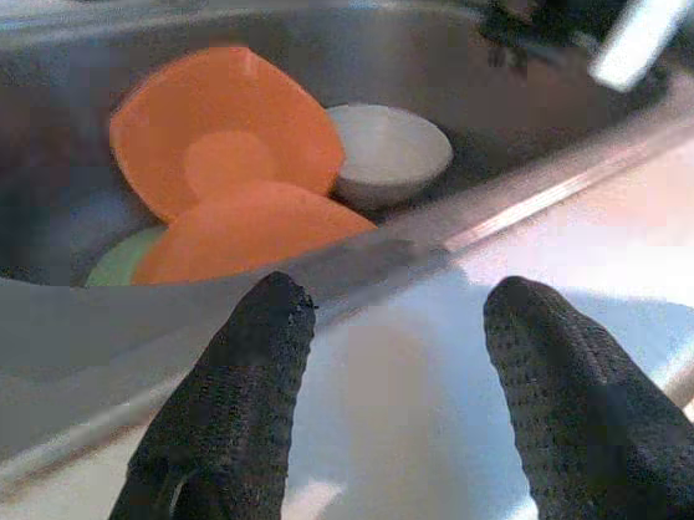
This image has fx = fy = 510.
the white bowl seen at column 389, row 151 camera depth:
0.518 m
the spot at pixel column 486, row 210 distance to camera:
0.197 m
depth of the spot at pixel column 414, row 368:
0.137 m
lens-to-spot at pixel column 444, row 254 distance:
0.177 m
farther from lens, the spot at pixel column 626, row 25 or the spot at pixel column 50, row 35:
The spot at pixel column 50, row 35
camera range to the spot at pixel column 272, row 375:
0.072 m
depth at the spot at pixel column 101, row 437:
0.115 m
